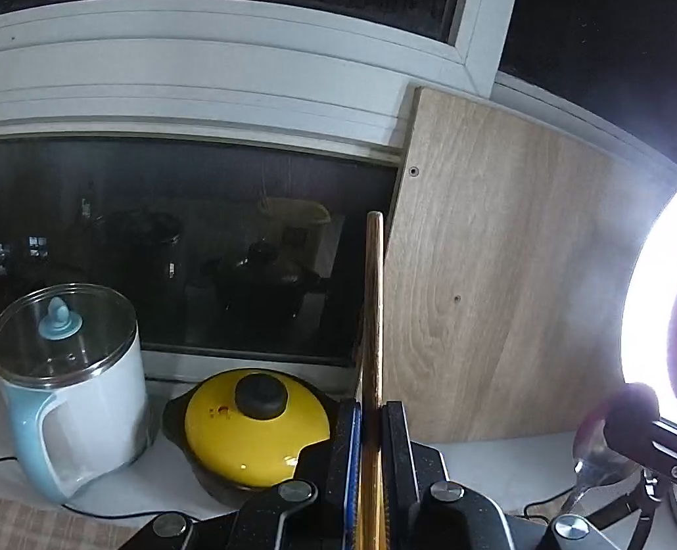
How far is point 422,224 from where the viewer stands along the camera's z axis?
0.386 metres

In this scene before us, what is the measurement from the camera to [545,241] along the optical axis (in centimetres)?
41.4

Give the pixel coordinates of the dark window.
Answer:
[156,243]

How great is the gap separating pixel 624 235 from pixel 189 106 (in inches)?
20.65

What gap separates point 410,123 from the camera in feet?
1.177

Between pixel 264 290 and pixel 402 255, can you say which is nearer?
pixel 402 255

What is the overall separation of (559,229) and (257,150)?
1.144 feet

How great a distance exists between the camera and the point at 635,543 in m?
0.226

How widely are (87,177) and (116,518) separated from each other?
37.1 centimetres

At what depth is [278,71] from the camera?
1.099 ft

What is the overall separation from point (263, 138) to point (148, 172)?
145 millimetres

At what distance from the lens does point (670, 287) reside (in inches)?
7.42

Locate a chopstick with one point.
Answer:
(374, 315)

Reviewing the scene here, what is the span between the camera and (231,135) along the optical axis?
1.222ft

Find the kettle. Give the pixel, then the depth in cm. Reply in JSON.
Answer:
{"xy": [71, 394], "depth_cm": 27.7}

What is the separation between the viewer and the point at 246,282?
49.6 centimetres

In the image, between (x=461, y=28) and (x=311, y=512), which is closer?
(x=311, y=512)

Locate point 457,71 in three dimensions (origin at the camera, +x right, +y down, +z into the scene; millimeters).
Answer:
(116, -208, 361)

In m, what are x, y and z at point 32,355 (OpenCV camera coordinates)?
(-0.277, 0.064, 0.282)

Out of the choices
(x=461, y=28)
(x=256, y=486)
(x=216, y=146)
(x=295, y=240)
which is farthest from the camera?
(x=295, y=240)
